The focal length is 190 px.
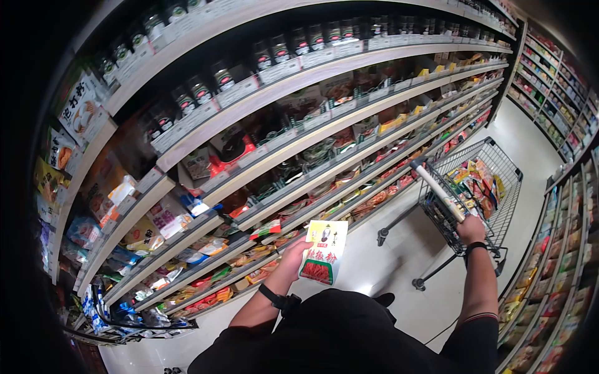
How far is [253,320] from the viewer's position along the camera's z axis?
1.141ft

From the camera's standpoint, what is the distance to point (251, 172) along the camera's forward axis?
538mm

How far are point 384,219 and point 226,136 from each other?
1404mm

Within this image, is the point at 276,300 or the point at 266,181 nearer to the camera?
the point at 276,300

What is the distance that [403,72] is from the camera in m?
0.622

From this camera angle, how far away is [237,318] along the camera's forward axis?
14.01 inches

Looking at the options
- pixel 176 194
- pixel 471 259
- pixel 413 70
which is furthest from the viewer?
pixel 413 70

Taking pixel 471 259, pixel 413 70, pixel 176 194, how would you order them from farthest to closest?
pixel 413 70, pixel 176 194, pixel 471 259

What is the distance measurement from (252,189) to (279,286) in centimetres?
40.4

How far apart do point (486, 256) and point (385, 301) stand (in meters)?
1.186

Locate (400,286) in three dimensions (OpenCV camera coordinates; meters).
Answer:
(0.621, 0.730, 1.287)

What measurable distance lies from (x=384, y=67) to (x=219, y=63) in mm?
584

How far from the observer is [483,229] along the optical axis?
1.400 feet

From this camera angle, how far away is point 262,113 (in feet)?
1.828

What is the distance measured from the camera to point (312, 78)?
39.0 centimetres

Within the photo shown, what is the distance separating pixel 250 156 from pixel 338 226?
0.312 m

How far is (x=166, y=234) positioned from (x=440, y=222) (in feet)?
4.437

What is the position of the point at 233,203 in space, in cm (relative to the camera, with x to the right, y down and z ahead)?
(-33.3, 3.8, 67.1)

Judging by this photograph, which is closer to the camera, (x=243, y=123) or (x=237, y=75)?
(x=237, y=75)

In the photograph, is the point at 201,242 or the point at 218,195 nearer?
the point at 218,195

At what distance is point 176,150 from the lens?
0.327 metres

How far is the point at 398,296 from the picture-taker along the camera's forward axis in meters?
1.253

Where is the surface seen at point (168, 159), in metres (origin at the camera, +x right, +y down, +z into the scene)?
(-0.340, -0.077, 0.320)
